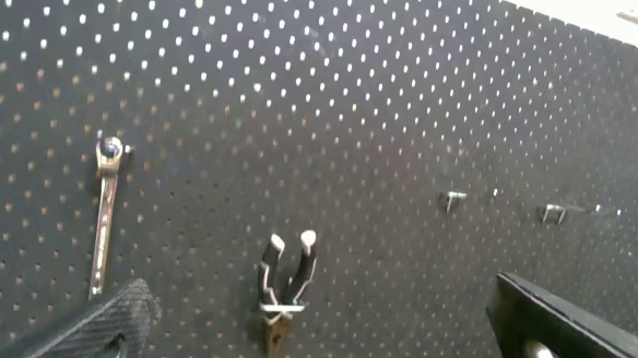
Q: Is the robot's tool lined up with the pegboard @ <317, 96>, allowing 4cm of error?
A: yes
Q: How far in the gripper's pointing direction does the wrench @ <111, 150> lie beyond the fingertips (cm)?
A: 20.6
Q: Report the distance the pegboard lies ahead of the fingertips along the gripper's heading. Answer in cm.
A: 28.3
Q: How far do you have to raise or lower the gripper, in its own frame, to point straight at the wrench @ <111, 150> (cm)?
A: down 5.2
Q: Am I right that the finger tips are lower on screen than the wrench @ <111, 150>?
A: yes
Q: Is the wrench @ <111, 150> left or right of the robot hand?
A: left
